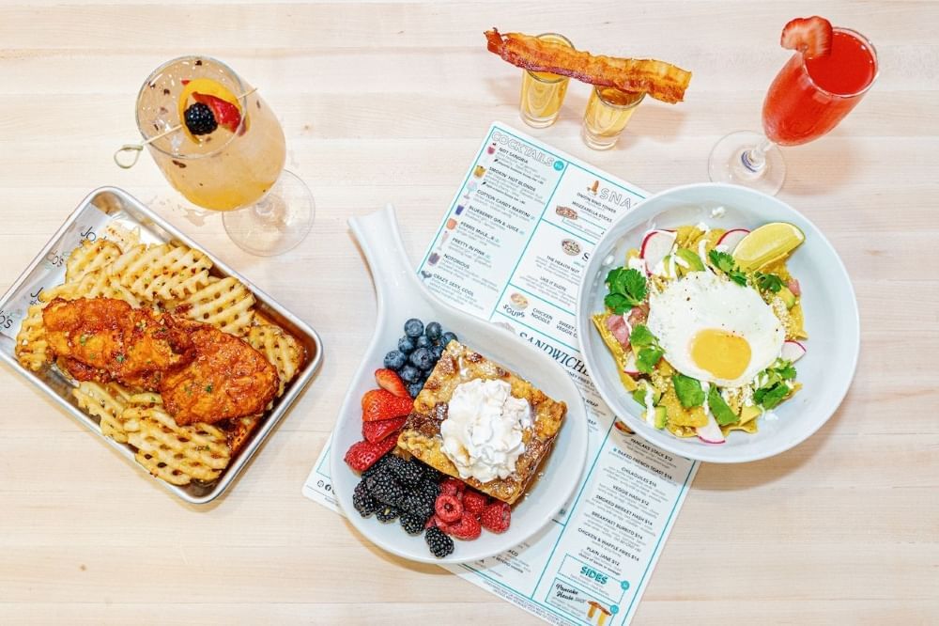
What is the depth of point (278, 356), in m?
0.733
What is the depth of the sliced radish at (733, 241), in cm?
74.4
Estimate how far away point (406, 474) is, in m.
0.714
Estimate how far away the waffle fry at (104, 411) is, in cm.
71.8
